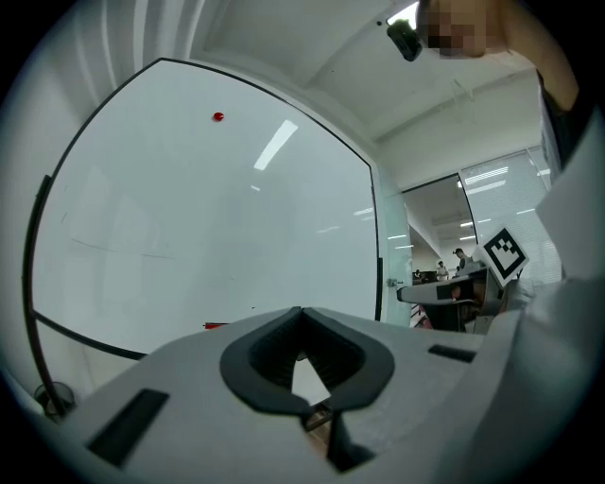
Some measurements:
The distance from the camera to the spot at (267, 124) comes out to 398 mm.
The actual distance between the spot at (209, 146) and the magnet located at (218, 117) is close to 113 mm.
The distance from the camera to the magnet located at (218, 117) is 300 mm.
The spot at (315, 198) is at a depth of 466 mm.
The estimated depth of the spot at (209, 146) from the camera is 287 mm.
